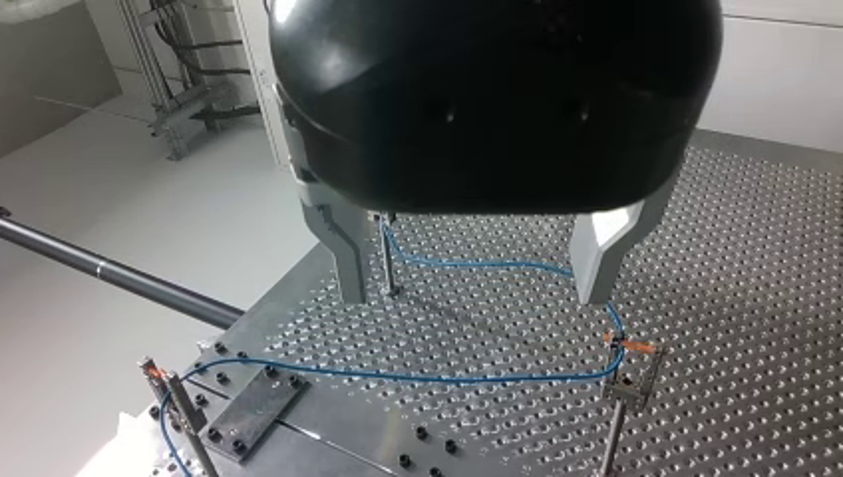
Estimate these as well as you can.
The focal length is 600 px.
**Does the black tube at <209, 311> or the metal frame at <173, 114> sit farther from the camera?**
the metal frame

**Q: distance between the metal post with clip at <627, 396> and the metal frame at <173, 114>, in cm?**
approximately 215.8 cm

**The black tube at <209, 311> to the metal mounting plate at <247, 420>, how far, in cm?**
approximately 20.7 cm

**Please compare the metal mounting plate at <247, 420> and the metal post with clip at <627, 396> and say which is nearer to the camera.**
the metal post with clip

